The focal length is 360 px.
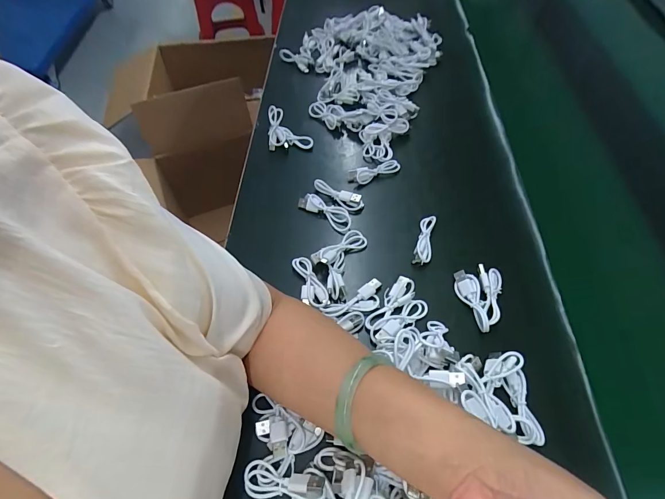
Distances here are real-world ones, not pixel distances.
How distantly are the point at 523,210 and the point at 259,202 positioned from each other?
1.164 feet

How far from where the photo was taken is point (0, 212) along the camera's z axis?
13.2 cm

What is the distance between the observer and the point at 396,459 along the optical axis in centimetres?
23.5

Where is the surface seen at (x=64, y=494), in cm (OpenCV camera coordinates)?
(-11.4, 10.4, 15.3)

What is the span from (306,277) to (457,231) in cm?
22.4

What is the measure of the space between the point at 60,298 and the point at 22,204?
0.129 ft

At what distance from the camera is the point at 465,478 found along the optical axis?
21.1 cm

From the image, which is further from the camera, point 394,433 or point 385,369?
point 385,369

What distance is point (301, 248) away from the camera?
0.426 meters

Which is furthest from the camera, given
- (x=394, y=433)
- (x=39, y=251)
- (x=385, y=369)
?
(x=385, y=369)

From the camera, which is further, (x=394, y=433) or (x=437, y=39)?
(x=437, y=39)

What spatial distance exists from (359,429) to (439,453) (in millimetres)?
53

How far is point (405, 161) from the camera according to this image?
0.517 meters

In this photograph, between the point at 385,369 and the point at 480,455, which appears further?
the point at 385,369

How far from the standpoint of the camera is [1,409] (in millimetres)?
132

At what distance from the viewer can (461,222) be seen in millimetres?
480

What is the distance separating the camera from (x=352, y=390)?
250 millimetres

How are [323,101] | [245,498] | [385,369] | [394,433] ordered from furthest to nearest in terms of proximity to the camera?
[323,101] → [245,498] → [385,369] → [394,433]

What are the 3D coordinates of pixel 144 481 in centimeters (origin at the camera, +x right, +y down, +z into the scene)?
(-9.8, 12.0, 18.6)

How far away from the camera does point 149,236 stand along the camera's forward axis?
17.3cm

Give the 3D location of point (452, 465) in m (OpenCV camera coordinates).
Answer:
(0.072, 0.131, 0.216)

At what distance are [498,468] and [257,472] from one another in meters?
0.199

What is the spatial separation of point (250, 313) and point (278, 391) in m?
0.069
